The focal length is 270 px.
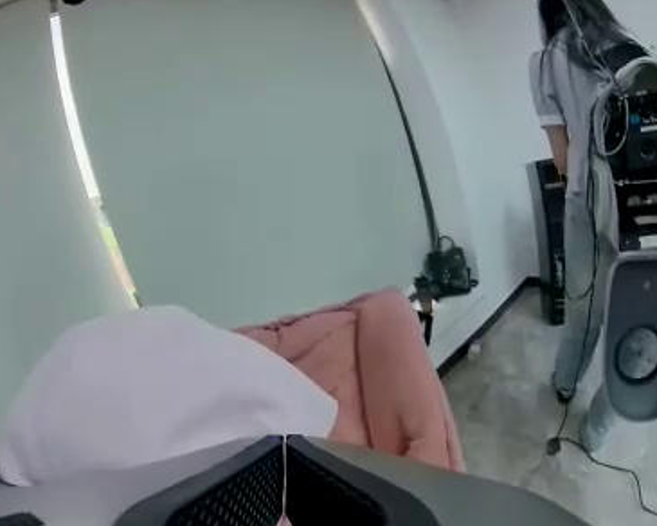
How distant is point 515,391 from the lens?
117.4 centimetres

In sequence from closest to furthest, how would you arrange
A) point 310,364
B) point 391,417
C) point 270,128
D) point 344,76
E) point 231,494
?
point 231,494
point 391,417
point 310,364
point 270,128
point 344,76

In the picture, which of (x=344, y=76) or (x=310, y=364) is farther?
(x=344, y=76)

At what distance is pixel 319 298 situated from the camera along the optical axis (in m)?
1.234

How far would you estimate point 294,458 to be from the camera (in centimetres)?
8.7

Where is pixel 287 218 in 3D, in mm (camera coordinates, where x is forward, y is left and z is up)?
(1151, 174, 190)

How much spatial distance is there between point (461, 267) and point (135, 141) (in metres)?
1.764

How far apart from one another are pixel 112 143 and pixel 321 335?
95.9 centimetres

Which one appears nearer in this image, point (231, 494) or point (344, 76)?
point (231, 494)

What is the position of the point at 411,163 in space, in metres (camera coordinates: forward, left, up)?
(1.697, -0.528, 0.636)

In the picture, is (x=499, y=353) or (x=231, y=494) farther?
(x=499, y=353)

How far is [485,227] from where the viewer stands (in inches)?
68.59

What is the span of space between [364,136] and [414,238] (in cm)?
67.5

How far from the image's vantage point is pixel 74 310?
69.5 cm

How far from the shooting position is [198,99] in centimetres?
93.7

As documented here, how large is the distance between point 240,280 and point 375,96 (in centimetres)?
133.4

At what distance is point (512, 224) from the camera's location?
6.573 feet

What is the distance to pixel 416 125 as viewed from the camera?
165.1cm

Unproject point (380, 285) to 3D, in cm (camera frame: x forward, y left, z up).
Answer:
(148.7, -28.6, -12.0)

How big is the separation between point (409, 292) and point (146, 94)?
1599 mm

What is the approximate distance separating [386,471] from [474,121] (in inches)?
86.93

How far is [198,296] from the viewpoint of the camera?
91.8 centimetres

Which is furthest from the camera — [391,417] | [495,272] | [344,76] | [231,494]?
[495,272]
